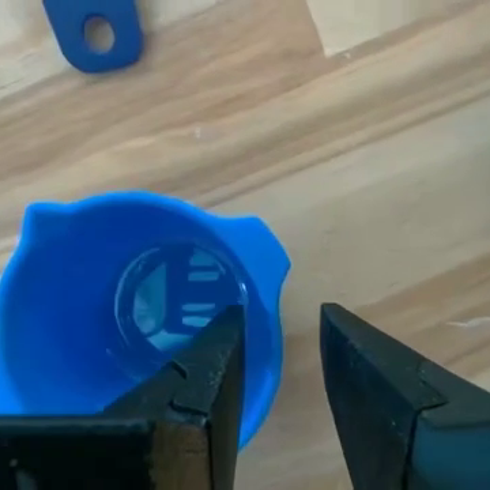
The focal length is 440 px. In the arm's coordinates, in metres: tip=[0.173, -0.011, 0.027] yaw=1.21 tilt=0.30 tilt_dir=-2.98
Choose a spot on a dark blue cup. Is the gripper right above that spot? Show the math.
Dark blue cup: pixel (115, 313)
Spot straight below the gripper: (287, 321)
Error right in the picture ≈ -0.063 m
Error up in the picture ≈ -0.010 m
Picture right, in the arm's axes = (cos(yaw), sin(yaw)) = (cos(1.21), sin(1.21)) = (0.353, 0.936)
Picture up, in the arm's axes = (-sin(yaw), cos(yaw)) = (-0.936, 0.353)
Move = error right × picture right + error up × picture up = -0.063 × (0.353, 0.936) + (-0.010) × (-0.936, 0.353) = (-0.013, -0.062) m
Target = tip + move = (0.173, -0.011) + (-0.013, -0.062) = (0.160, -0.073) m
Distance to move = √((-0.013)² + (-0.062)²) = 0.063 m
Lined up (within 0.02 m)? 0.063 ≥ 0.02, so no
